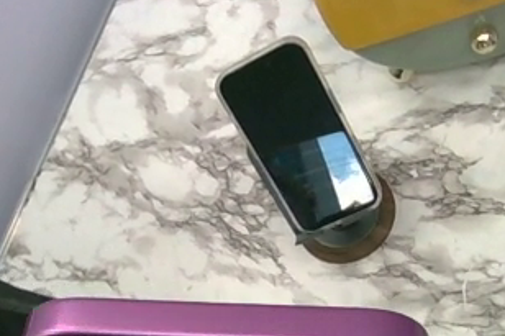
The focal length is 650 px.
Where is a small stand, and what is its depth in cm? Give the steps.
Location: (356, 240)
Endpoints: (322, 260), (394, 201)
Size in pixels = sqrt((394 - 322)**2 + (260 - 201)**2) = 93 px
Actual size ~ 8.3 cm
Depth = focal length * actual size / size in pixels = 650 * 8.3 / 93 = 58.0 cm
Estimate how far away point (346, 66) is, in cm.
64.6
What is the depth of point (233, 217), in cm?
64.7
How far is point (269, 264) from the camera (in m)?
0.61
